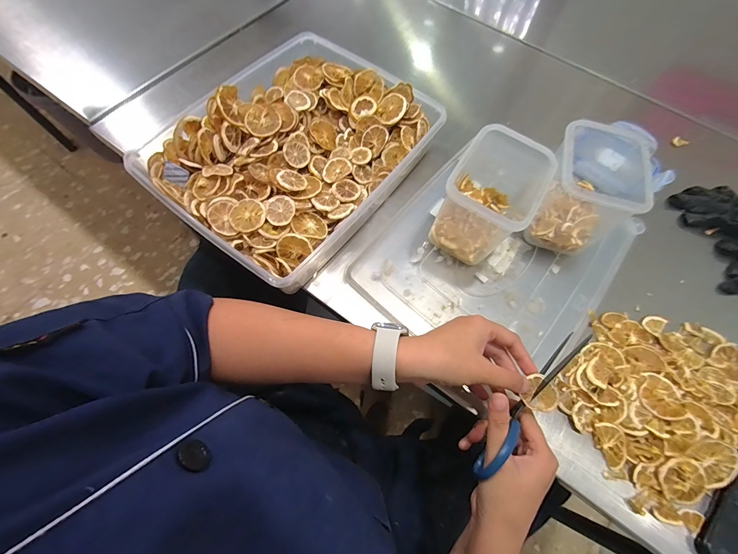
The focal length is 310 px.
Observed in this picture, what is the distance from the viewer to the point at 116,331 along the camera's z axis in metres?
0.232

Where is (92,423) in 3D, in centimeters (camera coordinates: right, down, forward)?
(-15.1, 8.0, 17.0)

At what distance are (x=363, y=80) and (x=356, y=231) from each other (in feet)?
0.777

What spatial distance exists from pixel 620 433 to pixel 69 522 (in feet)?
1.540

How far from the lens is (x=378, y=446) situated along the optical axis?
0.477 m

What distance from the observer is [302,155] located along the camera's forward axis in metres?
0.438

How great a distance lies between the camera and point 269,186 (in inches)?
16.43

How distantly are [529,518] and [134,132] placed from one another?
2.580ft

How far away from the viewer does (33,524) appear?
0.133m

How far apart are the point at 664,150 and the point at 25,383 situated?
0.842m

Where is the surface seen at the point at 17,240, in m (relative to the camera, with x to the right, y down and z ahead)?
(-1.286, -0.134, 1.138)

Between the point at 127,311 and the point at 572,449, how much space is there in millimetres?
469

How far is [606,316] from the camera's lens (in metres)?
0.410

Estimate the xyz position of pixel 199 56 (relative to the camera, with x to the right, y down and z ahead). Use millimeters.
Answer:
(-305, -396, 560)

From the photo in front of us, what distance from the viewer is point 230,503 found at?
18.7cm

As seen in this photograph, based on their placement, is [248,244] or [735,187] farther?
[735,187]

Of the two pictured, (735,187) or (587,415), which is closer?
(587,415)

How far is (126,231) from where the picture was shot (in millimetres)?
1209

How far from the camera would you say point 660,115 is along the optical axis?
1.799 ft

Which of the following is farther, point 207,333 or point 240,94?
point 240,94

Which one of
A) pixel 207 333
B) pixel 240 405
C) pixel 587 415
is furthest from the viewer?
pixel 587 415

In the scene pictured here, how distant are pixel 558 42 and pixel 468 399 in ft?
6.915

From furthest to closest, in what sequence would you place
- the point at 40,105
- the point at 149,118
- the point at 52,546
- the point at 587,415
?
the point at 40,105, the point at 149,118, the point at 587,415, the point at 52,546
